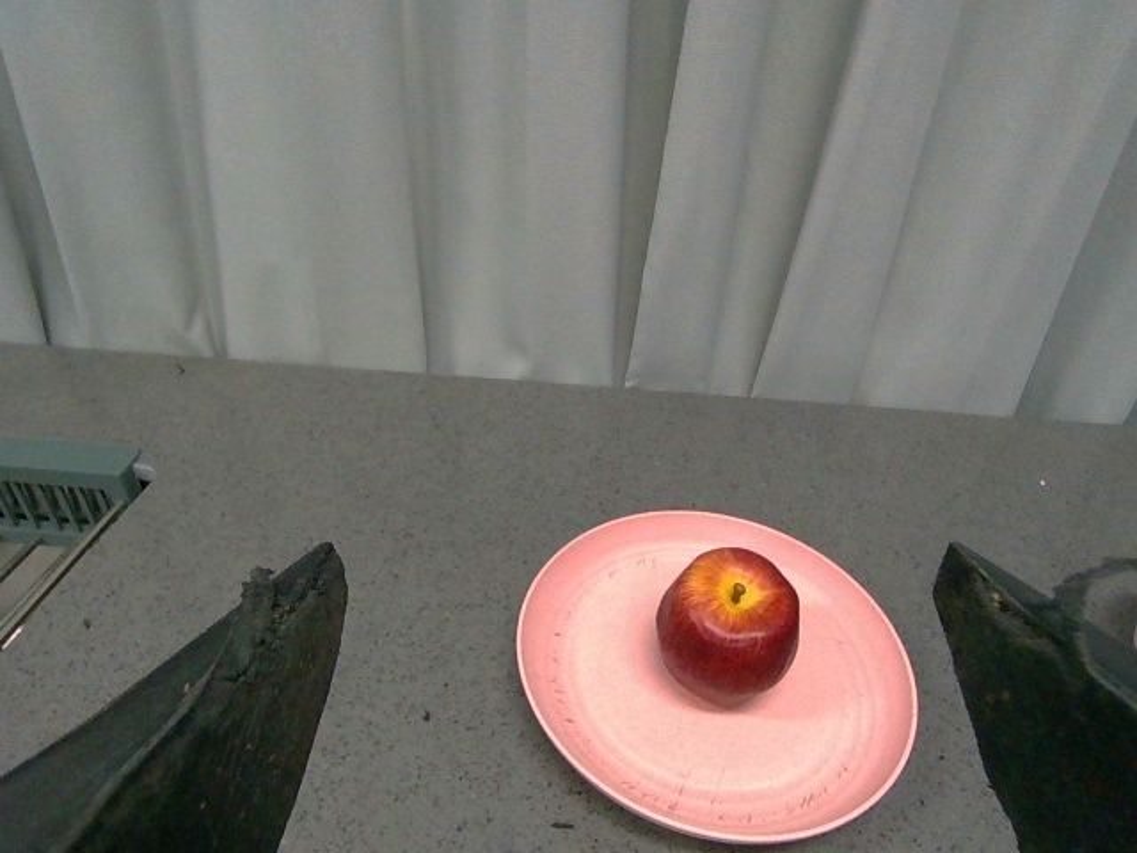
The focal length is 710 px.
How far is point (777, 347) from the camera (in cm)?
67.9
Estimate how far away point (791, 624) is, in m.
0.372
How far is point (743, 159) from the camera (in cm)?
59.1
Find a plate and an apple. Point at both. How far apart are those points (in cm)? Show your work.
Plate: at (787, 765), depth ≈ 37.6 cm
Apple: at (729, 617), depth ≈ 37.0 cm
Difference in the image plane ≈ 8.7 cm
Depth difference = 37.6 − 37.0 = 0.6 cm
Straight-line distance = √(difference in the image plane² + depth difference²) = √(8.7² + 0.6²) = 8.7 cm
